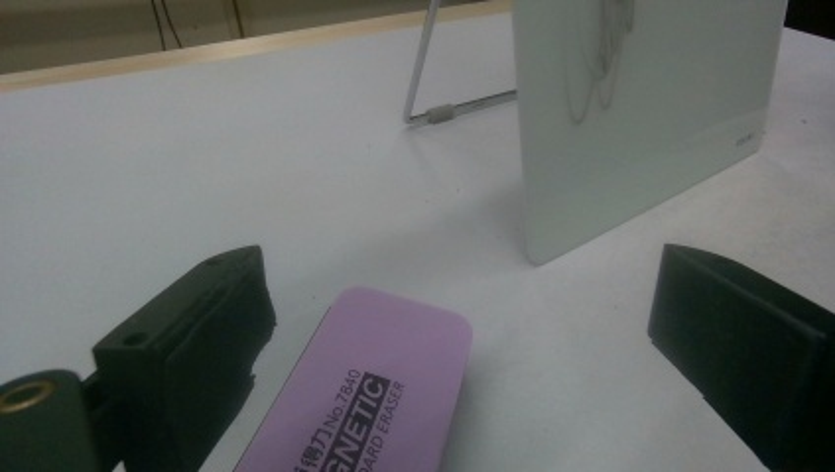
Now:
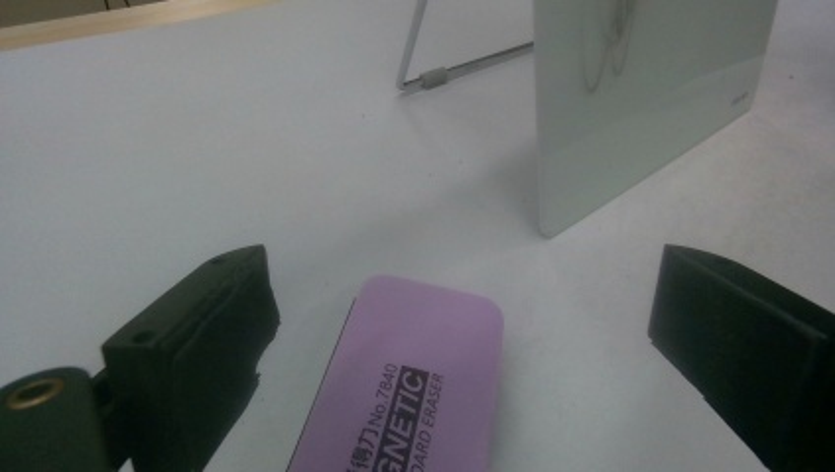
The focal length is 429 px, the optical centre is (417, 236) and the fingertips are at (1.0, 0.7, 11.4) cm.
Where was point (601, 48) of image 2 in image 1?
[587, 81]
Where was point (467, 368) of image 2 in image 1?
[428, 379]
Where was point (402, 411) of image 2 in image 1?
[359, 415]
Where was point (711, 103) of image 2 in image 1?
[714, 141]
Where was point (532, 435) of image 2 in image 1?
[500, 458]
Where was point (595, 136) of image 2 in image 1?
[585, 166]
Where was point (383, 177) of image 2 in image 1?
[380, 202]
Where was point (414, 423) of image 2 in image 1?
[369, 428]
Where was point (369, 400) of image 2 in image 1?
[327, 402]
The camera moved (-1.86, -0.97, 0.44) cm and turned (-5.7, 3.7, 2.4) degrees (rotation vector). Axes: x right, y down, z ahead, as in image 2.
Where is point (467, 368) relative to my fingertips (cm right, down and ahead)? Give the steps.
In image 1: (428, 379)
Lens distortion: small
Corrected for the turn = (428, 379) rotated by (5.7, -3.7, -2.4) degrees = (405, 333)
Disparity in x = 405 - 467 = -62 px
Pixels from centre = 405 - 417 = -12 px
Depth = (focal length * move right - pixels from centre * move ahead) / disparity = (429 * (-1.86) - (-12) * 0.44) / (-62) = (-797.94 - (-5.28)) / (-62) = -792.66 / (-62) = 12.8 cm
Right of the camera = (x - centre x) * depth / focal length = (467 - 417) * 12.8 / 429 = 1.5 cm
Down from the camera = (y - centre y) * depth / focal length = (368 - 236) * 12.8 / 429 = 3.9 cm
Offset = (right, down, depth) - fingertips = (1.5, 3.9, 12.8) - (1.0, 0.7, 11.4) = (0.5, 3.2, 1.4) cm
Between the fingers? no
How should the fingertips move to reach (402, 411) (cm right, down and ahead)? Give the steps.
In image 1: (359, 415)
Lens distortion: small
Corrected for the turn = (359, 415) rotated by (5.7, -3.7, -2.4) degrees = (340, 371)
Disparity in x = 340 - 402 = -62 px
Pixels from centre = 340 - 417 = -77 px
Depth = (focal length * move right - pixels from centre * move ahead) / disparity = (429 * (-1.86) - (-77) * 0.44) / (-62) = (-797.94 - (-33.88)) / (-62) = -764.06 / (-62) = 12.3 cm
Right of the camera = (x - centre x) * depth / focal length = (402 - 417) * 12.3 / 429 = -0.4 cm
Down from the camera = (y - centre y) * depth / focal length = (411 - 236) * 12.3 / 429 = 5.0 cm
Offset = (right, down, depth) - fingertips = (-0.4, 5.0, 12.3) - (1.0, 0.7, 11.4) = (-1.4, 4.3, 0.9) cm
Between the fingers? no
